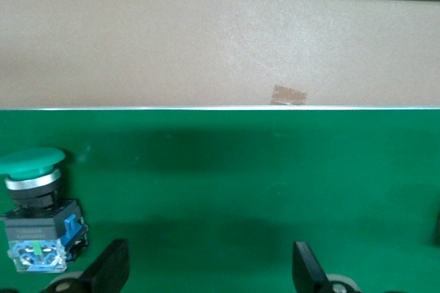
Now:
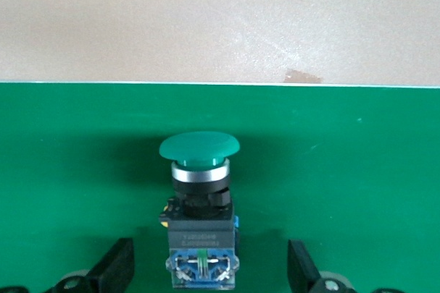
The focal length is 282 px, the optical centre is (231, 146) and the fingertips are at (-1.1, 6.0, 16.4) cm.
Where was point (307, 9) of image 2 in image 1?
[292, 33]
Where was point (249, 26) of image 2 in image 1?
[240, 48]
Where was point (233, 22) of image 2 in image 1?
[226, 45]
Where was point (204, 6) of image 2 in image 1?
[200, 31]
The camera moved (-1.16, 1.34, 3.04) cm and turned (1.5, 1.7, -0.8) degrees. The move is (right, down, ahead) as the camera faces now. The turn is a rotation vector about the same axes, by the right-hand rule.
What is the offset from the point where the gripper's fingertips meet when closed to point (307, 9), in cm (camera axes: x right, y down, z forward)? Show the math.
Same point in image 1: (292, 33)
Lens distortion: small
Without the rotation = (292, 33) rotated by (-1.5, -1.7, 0.8) degrees = (284, 43)
Parallax in y = 43 − 9 = 34 px
Pixels from centre = 43 − 146 = -103 px
Depth = (focal length × move down − pixels from centre × move ahead) / parallax = (282 × 1.34 − (-103) × 3.04) / 34 = (377.88 − (-313.12)) / 34 = 691 / 34 = 20.3 cm
Right of the camera = (x − centre x) × depth / focal length = (307 − 231) × 20.3 / 282 = 5.5 cm
Down from the camera = (y − centre y) × depth / focal length = (9 − 146) × 20.3 / 282 = -9.9 cm
Offset = (right, down, depth) − fingertips = (5.5, -9.9, 20.3) − (-1.1, 6.0, 16.4) = (6.6, -15.9, 3.9) cm
Would the fingertips close on that exact spot? no
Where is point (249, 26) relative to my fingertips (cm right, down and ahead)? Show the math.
Same point in image 1: (240, 48)
Lens distortion: small
Without the rotation = (240, 48) rotated by (-1.5, -1.7, 0.8) degrees = (233, 56)
Parallax in y = 56 − 26 = 30 px
Pixels from centre = 56 − 146 = -90 px
Depth = (focal length × move down − pixels from centre × move ahead) / parallax = (282 × 1.34 − (-90) × 3.04) / 30 = (377.88 − (-273.6)) / 30 = 651.48 / 30 = 21.7 cm
Right of the camera = (x − centre x) × depth / focal length = (249 − 231) × 21.7 / 282 = 1.4 cm
Down from the camera = (y − centre y) × depth / focal length = (26 − 146) × 21.7 / 282 = -9.2 cm
Offset = (right, down, depth) − fingertips = (1.4, -9.2, 21.7) − (-1.1, 6.0, 16.4) = (2.5, -15.2, 5.3) cm
Would the fingertips close on that exact spot? no
